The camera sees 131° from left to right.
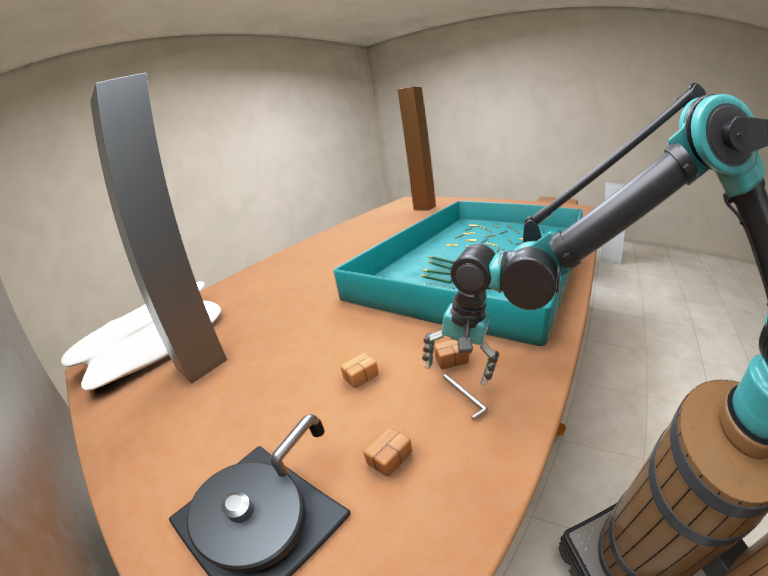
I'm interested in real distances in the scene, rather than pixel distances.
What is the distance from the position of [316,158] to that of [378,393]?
3.537 metres

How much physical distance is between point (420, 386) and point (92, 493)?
847mm

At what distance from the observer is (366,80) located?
410.0 cm

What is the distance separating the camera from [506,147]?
3593 millimetres

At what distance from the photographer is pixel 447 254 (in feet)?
4.670

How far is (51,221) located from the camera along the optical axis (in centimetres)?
160.3

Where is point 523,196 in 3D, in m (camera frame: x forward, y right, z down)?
(3.744, 1.696, -1.113)

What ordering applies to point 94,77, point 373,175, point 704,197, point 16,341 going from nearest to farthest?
1. point 16,341
2. point 94,77
3. point 704,197
4. point 373,175

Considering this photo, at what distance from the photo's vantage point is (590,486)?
101.4cm

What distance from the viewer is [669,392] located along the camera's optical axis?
1.287 m

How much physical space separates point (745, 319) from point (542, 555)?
248.5 centimetres

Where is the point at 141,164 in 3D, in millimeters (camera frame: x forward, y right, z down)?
(633, -592, -302)

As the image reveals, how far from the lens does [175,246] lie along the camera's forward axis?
0.754 m

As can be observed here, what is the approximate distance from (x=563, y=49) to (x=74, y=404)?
463.7 cm

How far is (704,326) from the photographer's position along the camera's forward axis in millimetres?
1629

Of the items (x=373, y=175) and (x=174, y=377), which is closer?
(x=174, y=377)

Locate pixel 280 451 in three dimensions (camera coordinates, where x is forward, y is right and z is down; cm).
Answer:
(49.3, -17.1, 27.1)

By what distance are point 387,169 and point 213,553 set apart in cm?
488.8

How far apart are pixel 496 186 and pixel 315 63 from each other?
2.700 m

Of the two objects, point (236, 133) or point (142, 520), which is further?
point (236, 133)

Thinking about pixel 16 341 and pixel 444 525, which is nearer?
pixel 444 525

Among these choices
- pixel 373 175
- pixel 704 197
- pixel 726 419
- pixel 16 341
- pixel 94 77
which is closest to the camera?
pixel 726 419

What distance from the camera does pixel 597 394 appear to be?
1.445 m
